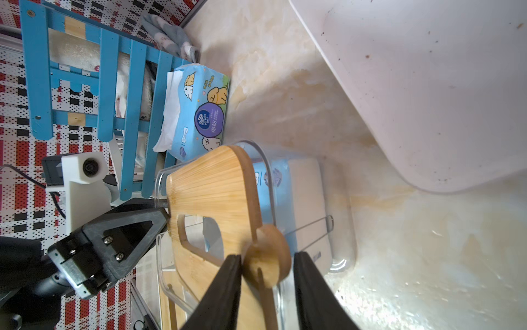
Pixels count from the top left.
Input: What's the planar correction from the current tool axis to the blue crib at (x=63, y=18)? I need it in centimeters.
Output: 26.9 centimetres left / 13.7 centimetres up
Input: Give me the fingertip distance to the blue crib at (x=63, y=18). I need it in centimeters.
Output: 37.9 centimetres
